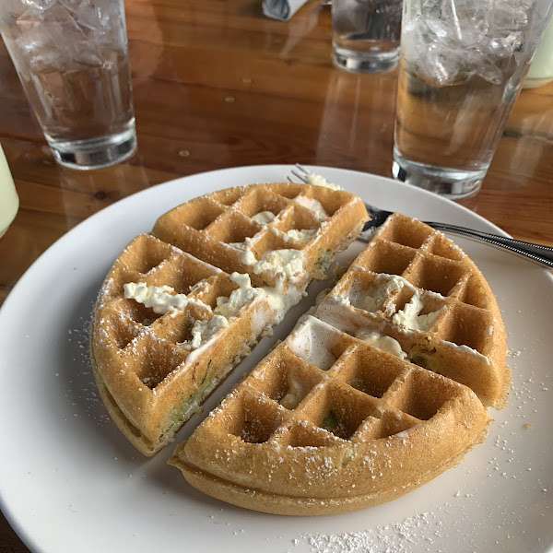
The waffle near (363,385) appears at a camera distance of 37.7 centimetres.
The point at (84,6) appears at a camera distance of 45.5 centimetres.
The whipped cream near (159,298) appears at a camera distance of 39.0 centimetres.
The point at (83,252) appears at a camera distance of 43.6 centimetres.
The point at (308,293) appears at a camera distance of 42.8 centimetres.
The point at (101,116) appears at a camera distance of 49.3 centimetres.
